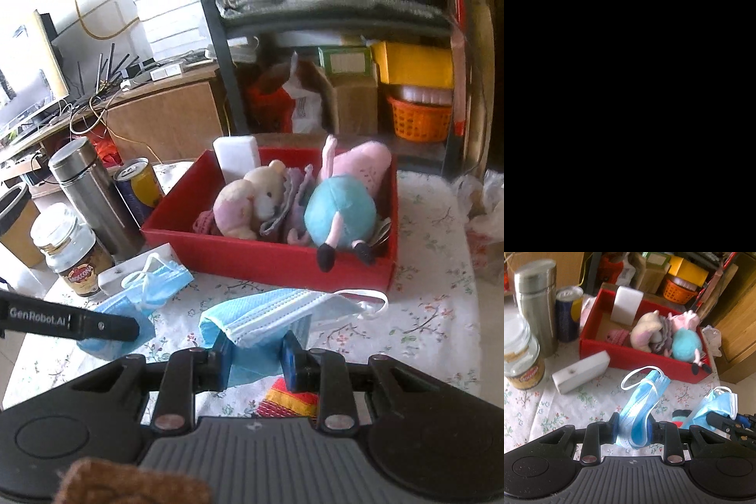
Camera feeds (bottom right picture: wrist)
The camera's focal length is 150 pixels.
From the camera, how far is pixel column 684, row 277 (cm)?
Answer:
58.4 cm.
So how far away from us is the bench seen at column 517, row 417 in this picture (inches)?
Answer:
7.8 in.
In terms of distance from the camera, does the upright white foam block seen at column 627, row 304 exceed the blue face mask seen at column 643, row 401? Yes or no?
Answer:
Yes.
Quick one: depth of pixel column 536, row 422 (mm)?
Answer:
209 mm.
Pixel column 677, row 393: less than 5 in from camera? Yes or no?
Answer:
No.
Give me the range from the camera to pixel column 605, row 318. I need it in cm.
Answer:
36.2 cm.
